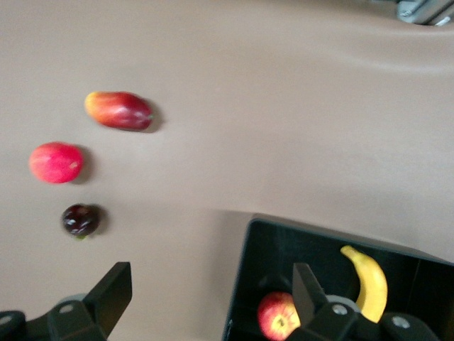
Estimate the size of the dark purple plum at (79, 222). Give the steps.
True span ~ 5.9 cm
Endpoints: (78, 238), (82, 205)
Apparent span = sqrt((82 - 78)**2 + (238 - 205)**2) = 33 px
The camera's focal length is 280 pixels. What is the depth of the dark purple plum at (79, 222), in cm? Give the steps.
Depth = focal length * true span / apparent span = 280 * 5.9 / 33 = 50.1 cm
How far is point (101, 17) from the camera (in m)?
0.511
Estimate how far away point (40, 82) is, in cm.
52.6
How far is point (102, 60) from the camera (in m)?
0.514
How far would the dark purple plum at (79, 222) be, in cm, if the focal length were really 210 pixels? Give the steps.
Depth = focal length * true span / apparent span = 210 * 5.9 / 33 = 37.5 cm
